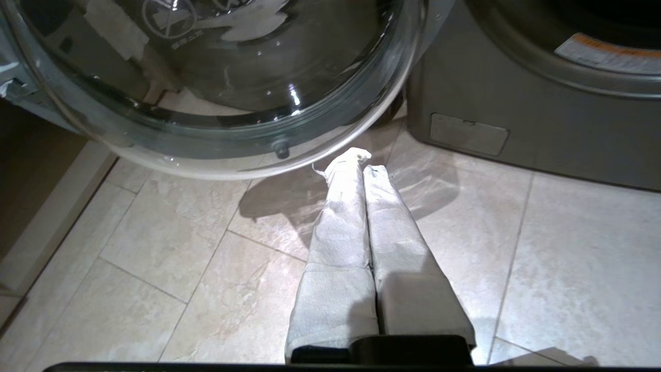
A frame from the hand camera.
Which is further off, the surface at 246,303 or the surface at 144,198? Use a full sentence.
=> Seen from the camera, of the surface at 246,303 and the surface at 144,198 the further one is the surface at 144,198.
In the actual world, the surface at 599,77 is how far from the surface at 217,239? Roughly is fine. Use a full sentence.
=> The Euclidean distance from the surface at 599,77 to the surface at 217,239 measures 85 centimetres.
From the camera, how far is the surface at 176,218? Roughly is fine. Use a full sentence.
=> The range from the camera to the surface at 176,218 is 94 centimetres.
Please report the distance between the lens and the surface at 521,254. Roughly is fine. Use a full sentence.
=> The depth of the surface at 521,254 is 70 centimetres.
How much distance separates the camera from the surface at 609,230? Roughly is fine. Use a full sentence.
=> The surface at 609,230 lies at roughly 68 centimetres from the camera.
What depth does the camera see the surface at 217,239 at? Roughly is fine. Use a full sentence.
=> The picture puts the surface at 217,239 at a depth of 88 centimetres.
How far away from the viewer does the surface at 599,77 sit? Roughly is fine. Use a full sentence.
=> Looking through the camera, the surface at 599,77 is about 50 centimetres away.
